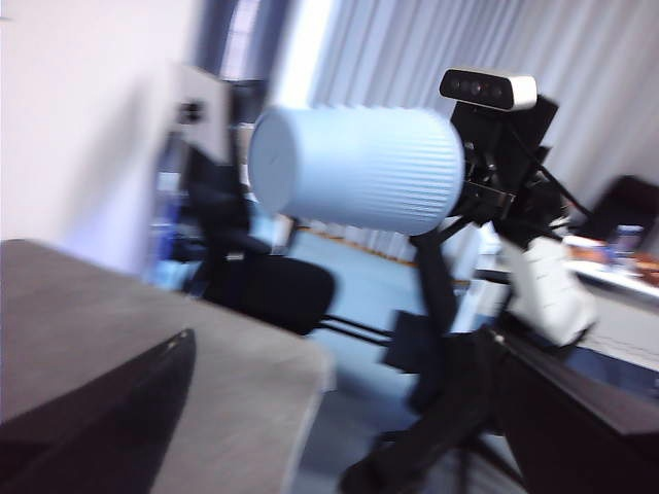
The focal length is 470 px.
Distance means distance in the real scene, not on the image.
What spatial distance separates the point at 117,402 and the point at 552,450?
0.290 ft

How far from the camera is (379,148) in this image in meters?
0.325

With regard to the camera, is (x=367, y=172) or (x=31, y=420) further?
(x=367, y=172)

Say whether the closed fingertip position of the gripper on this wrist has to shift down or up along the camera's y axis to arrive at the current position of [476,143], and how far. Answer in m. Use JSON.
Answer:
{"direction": "up", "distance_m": 0.117}

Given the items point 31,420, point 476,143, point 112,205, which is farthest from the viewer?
point 112,205

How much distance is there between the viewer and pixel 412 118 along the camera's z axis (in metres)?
0.341

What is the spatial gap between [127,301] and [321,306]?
3.763 ft

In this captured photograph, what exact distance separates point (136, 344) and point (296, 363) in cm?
30.8

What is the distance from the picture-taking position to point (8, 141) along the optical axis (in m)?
0.977

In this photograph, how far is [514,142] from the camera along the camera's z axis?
39.7 cm

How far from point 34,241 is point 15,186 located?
13.1 centimetres

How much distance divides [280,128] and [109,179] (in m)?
1.204

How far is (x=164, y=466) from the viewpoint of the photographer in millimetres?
669

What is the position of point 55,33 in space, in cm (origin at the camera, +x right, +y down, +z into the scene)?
(-60.6, -46.1, 100.5)

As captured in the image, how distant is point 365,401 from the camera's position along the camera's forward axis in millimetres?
2217

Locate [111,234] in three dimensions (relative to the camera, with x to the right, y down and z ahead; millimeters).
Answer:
(-693, -42, 1443)

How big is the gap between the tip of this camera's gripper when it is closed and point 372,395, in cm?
225.4

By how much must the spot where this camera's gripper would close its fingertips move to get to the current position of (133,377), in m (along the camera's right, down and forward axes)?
(-0.043, 0.001, -0.033)

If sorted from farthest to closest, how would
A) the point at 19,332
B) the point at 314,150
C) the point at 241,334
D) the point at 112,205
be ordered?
the point at 112,205 → the point at 241,334 → the point at 19,332 → the point at 314,150

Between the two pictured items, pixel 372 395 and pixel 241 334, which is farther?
pixel 372 395

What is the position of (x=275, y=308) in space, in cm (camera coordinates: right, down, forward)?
(-26.2, 25.7, 197.6)

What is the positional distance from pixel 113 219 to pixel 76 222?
6.36 inches

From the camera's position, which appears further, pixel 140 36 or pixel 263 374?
pixel 140 36

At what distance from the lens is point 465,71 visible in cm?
38.5

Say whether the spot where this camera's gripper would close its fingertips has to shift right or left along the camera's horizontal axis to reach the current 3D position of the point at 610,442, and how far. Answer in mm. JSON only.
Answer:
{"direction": "right", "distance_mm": 47}

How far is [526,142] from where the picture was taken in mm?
395

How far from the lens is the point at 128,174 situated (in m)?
1.424
